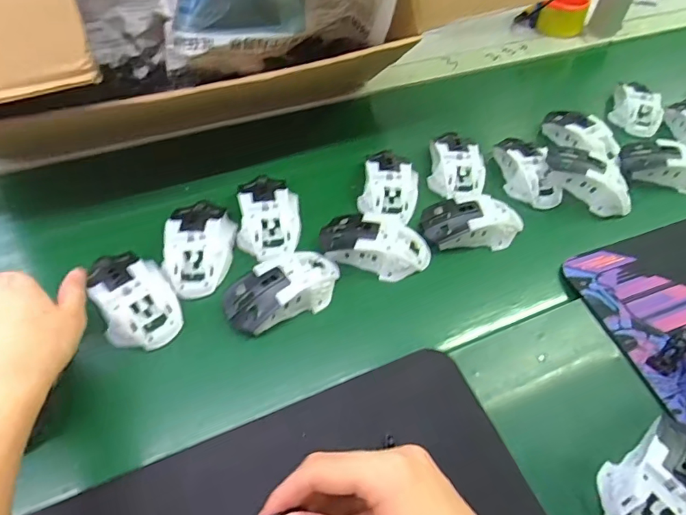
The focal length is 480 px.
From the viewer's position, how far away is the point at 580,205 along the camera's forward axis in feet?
1.831

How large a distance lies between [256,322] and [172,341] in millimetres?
81

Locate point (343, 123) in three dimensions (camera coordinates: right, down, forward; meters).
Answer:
(0.002, -0.208, 0.738)

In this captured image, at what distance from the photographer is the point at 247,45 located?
528 millimetres

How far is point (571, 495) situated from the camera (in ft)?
1.201

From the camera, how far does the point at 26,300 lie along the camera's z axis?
0.343 m

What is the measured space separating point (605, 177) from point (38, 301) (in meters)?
0.564

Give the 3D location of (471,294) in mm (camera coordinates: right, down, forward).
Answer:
(137, 40, 499)

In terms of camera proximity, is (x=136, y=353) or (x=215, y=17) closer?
(x=136, y=353)

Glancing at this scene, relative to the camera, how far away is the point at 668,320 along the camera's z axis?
1.656 ft

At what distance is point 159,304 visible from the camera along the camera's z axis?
0.447 metres

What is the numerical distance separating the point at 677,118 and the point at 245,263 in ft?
2.053

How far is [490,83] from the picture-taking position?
3.017 feet

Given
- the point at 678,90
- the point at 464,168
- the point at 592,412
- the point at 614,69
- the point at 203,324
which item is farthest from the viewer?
the point at 614,69

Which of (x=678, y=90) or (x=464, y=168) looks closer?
(x=464, y=168)

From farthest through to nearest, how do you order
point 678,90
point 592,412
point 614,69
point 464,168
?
point 614,69 > point 678,90 > point 464,168 > point 592,412

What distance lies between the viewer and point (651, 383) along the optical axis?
1.391 feet

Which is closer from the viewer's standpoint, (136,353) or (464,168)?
(136,353)

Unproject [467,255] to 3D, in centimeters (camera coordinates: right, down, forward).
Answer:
(13.8, -0.2, 52.1)

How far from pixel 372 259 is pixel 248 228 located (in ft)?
0.438

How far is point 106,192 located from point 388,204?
397 millimetres

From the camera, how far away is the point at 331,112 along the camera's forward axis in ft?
2.391

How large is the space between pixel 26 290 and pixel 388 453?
0.282m
